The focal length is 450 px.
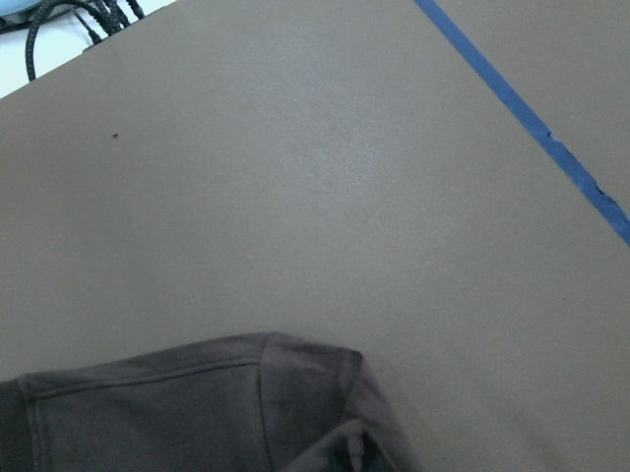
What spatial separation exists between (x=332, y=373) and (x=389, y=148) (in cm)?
12.9

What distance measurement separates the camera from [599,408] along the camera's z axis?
204mm

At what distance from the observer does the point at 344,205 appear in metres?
0.26

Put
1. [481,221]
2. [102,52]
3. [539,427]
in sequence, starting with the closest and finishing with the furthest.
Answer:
[539,427]
[481,221]
[102,52]

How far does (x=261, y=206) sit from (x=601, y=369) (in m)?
0.19

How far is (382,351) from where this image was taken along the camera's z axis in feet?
0.74

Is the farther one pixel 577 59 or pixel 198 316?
pixel 577 59

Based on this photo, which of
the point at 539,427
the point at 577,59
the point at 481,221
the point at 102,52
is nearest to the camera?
the point at 539,427

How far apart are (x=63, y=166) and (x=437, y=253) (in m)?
0.24

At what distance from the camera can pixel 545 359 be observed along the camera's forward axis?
0.21 meters

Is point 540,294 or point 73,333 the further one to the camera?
point 73,333

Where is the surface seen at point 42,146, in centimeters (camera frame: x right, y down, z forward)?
(-17.9, -5.8, 29.8)

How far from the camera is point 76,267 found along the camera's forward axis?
0.26 m

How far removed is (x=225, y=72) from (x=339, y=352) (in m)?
0.19

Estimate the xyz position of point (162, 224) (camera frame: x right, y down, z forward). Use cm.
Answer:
(-8.9, -0.6, 26.5)

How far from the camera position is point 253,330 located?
0.778 feet

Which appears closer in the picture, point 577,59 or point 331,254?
point 331,254

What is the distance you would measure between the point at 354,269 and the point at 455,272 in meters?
0.05

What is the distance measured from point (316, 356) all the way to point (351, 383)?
0.02m

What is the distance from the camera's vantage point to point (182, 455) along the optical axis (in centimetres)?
21.9

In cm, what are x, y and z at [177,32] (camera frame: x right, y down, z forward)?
(-9.6, -14.0, 31.6)

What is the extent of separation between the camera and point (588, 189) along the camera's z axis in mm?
239

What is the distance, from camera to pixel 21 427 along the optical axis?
236 mm
